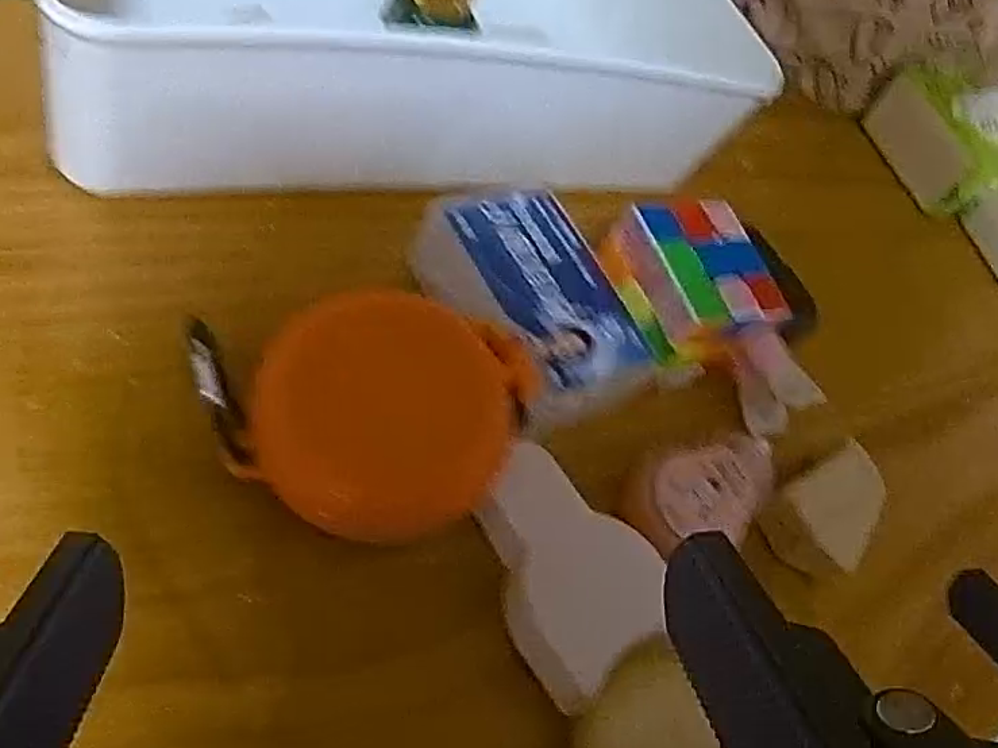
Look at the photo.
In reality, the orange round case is 7.5 centimetres wide.
